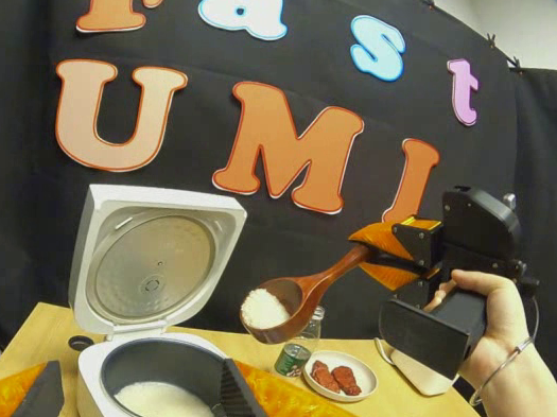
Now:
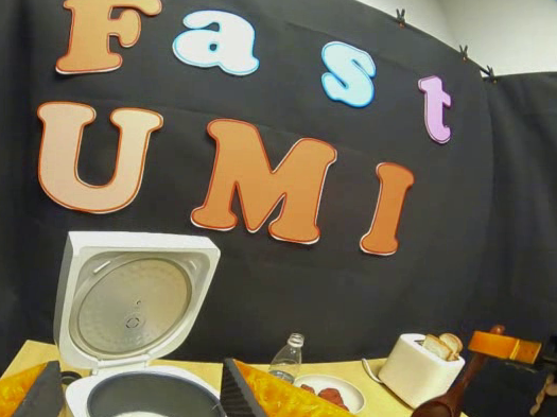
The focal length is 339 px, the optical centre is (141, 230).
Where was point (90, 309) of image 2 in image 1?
[109, 269]
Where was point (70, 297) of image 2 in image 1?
[89, 255]
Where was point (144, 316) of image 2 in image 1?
[164, 279]
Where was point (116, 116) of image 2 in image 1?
[138, 74]
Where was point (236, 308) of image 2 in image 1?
[257, 274]
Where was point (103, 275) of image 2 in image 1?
[124, 232]
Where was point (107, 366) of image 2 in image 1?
[123, 331]
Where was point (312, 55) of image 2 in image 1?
[341, 26]
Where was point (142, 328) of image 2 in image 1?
[161, 291]
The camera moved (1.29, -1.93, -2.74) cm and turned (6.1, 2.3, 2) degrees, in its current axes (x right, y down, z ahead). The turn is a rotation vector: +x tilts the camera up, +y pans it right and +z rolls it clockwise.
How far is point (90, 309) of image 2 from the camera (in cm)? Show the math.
Match in image 1: (109, 269)
Lens distortion: too large to triangulate
Depth ~ 44.4 cm
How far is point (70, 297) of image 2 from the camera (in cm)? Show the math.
Match in image 1: (89, 255)
Lens distortion: too large to triangulate
Depth ~ 41.2 cm
